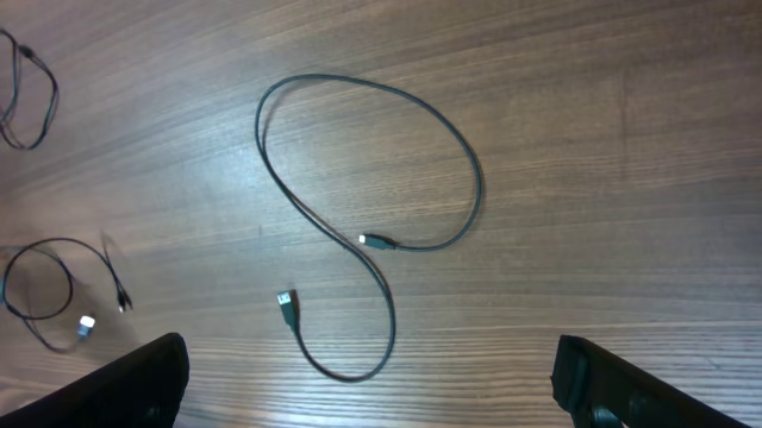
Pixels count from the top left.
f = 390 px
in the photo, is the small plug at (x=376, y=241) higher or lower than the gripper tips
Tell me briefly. In the photo, the small plug at (x=376, y=241) appears higher than the gripper tips.
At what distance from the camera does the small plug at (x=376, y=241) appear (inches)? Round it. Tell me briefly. Roughly 16 inches from the viewpoint.
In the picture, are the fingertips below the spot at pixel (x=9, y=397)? No.
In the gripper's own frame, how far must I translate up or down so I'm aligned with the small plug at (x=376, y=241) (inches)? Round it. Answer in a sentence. Move 5 inches down.
